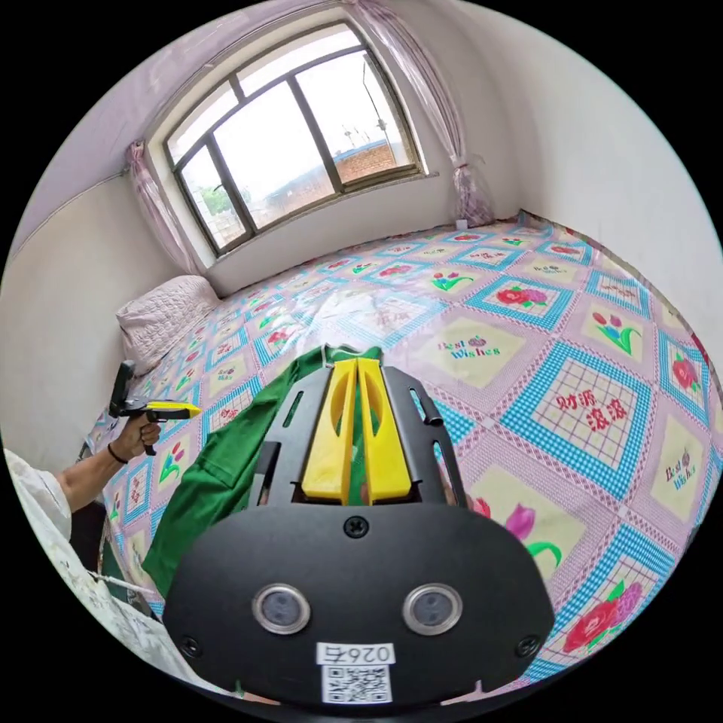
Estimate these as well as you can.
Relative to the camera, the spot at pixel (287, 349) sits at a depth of 701 millimeters.
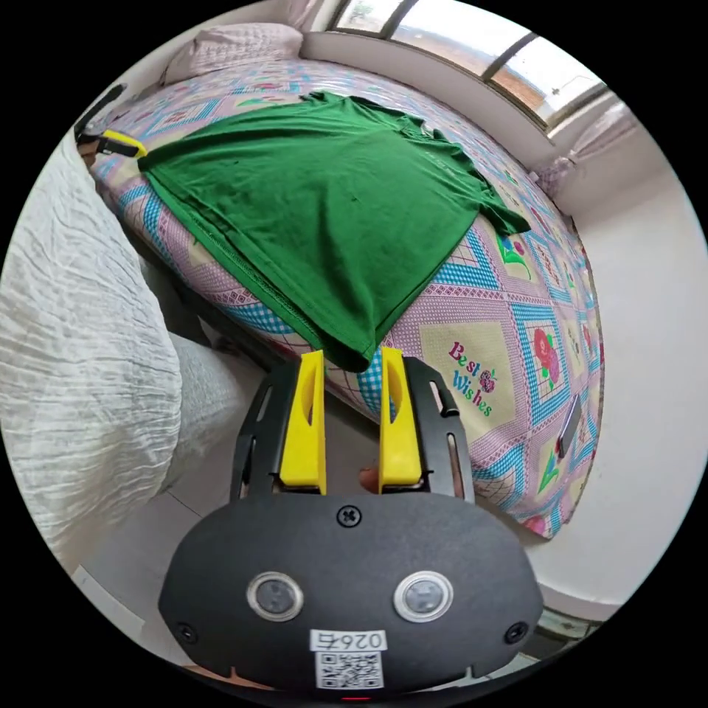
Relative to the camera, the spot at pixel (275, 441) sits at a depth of 70 millimeters.
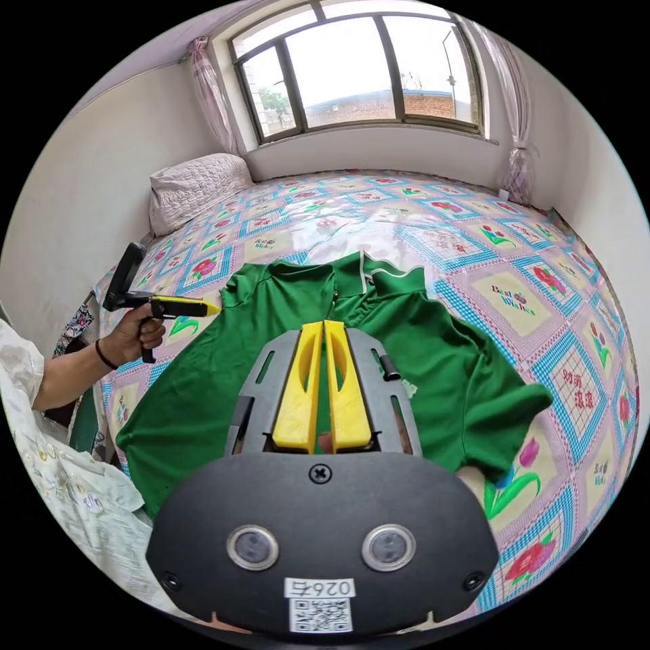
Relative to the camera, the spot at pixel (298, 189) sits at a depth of 1125 millimeters.
